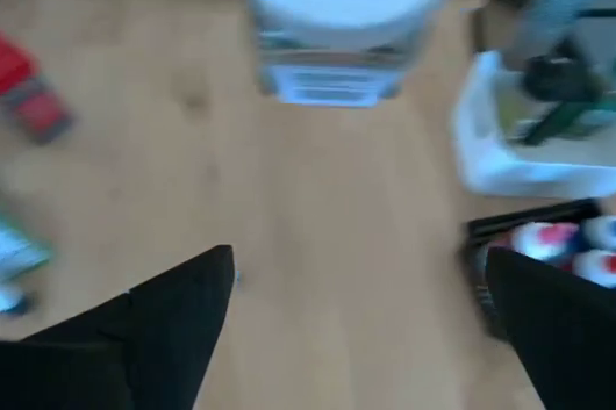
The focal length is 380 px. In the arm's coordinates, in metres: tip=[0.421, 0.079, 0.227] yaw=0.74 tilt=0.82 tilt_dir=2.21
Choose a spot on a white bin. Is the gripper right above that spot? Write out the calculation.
White bin: at (509, 175)
Spot straight below the gripper: (308, 343)
Offset right in the image ≈ 0.190 m
Offset up in the image ≈ 0.153 m
Image right, in the arm's axes = (cos(yaw), sin(yaw)) = (cos(0.74), sin(0.74)) = (0.738, 0.674)
Image up, in the arm's axes = (-sin(yaw), cos(yaw)) = (-0.674, 0.738)
Move = offset right × image right + offset up × image up = 0.190 × (0.738, 0.674) + 0.153 × (-0.674, 0.738) = (0.037, 0.241) m
New position = tip + move = (0.421, 0.079) + (0.037, 0.241) = (0.458, 0.320) m
Distance to move = √(0.037² + 0.241²) = 0.244 m
Lined up (within 0.02 m)? 0.244 ≥ 0.02, so no
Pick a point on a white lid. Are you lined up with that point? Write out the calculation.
White lid: at (338, 20)
Spot straight below the gripper: (308, 343)
Offset right in the image ≈ -0.016 m, ignoring height (the point only appears right of the landing spot because of the viewpoint)
Offset up in the image ≈ 0.025 m
Image right, in the arm's axes = (cos(yaw), sin(yaw)) = (cos(0.74), sin(0.74)) = (0.738, 0.674)
Image up, in the arm's axes = (-sin(yaw), cos(yaw)) = (-0.674, 0.738)
Move = offset right × image right + offset up × image up = -0.016 × (0.738, 0.674) + 0.025 × (-0.674, 0.738) = (-0.029, 0.008) m
New position = tip + move = (0.421, 0.079) + (-0.029, 0.008) = (0.392, 0.087) m
Distance to move = √((-0.029)² + 0.008²) = 0.030 m
Lined up (within 0.02 m)? 0.030 ≥ 0.02, so no
